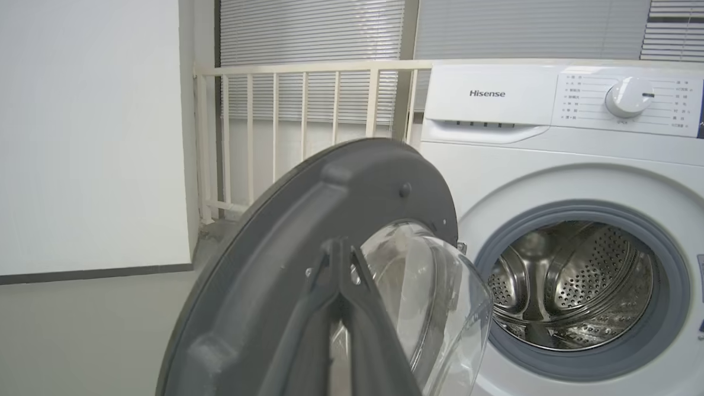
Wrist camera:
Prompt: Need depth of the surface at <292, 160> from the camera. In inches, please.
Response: Approximately 58.5 in.

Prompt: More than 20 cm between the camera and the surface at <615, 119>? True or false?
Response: true

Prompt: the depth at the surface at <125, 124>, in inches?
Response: About 41.9 in from the camera.

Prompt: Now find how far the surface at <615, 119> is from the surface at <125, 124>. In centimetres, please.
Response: Just about 141.4 cm.

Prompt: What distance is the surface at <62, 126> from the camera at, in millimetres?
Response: Estimated at 959 mm.

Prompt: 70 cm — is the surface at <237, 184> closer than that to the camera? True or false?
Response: false

